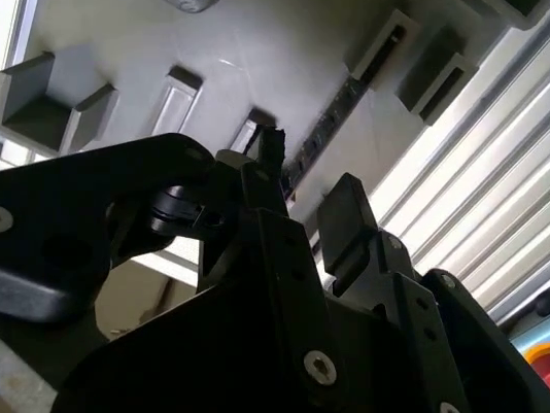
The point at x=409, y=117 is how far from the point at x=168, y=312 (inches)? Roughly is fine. 7 in
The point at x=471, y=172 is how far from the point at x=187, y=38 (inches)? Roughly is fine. 7 in
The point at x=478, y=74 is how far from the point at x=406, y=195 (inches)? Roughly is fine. 3 in
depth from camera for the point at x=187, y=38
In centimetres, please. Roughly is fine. 21 cm
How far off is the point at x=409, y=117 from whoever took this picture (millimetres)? 223 mm
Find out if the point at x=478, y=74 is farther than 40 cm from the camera No
